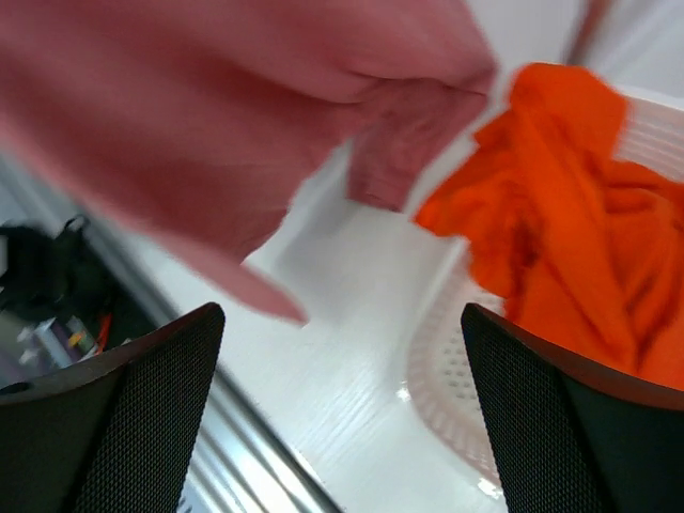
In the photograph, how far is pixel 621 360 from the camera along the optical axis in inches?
12.60

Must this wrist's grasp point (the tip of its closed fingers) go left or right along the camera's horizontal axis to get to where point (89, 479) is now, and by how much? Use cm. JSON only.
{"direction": "left", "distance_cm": 4.5}

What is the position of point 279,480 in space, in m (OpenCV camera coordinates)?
(-0.067, 0.221, 0.415)

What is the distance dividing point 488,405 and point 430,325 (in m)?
0.30

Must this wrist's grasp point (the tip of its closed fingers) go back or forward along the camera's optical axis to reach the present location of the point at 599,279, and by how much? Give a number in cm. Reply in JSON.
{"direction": "forward", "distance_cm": 18.1}

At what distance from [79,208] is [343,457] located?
455 millimetres

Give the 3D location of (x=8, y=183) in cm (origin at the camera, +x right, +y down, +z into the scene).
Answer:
(-47.1, -10.6, 57.4)

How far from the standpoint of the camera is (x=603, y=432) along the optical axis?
0.224ft

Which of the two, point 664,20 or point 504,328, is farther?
point 664,20

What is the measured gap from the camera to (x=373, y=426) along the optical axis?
1.343ft

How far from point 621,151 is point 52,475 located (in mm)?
482

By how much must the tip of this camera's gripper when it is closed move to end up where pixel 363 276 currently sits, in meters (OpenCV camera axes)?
(0.019, 0.001, 0.297)

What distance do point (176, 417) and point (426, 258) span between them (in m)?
0.35

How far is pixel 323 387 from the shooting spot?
0.43m

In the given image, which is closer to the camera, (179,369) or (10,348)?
(179,369)

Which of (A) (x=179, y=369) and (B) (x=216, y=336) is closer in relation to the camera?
(A) (x=179, y=369)

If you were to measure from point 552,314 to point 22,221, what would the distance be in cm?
64.6

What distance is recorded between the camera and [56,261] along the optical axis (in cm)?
42.9

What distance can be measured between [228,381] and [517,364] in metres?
0.40

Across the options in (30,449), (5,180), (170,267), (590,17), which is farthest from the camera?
(5,180)

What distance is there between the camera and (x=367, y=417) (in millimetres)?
413

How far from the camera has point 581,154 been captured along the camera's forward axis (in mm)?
334

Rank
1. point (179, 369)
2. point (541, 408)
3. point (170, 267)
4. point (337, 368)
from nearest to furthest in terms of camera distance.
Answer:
point (541, 408) → point (179, 369) → point (337, 368) → point (170, 267)

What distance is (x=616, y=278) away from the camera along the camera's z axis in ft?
1.09

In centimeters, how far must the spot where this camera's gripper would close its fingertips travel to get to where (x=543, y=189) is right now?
25.1

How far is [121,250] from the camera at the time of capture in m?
0.52

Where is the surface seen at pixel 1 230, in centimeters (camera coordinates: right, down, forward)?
(-31.9, -2.7, 38.1)
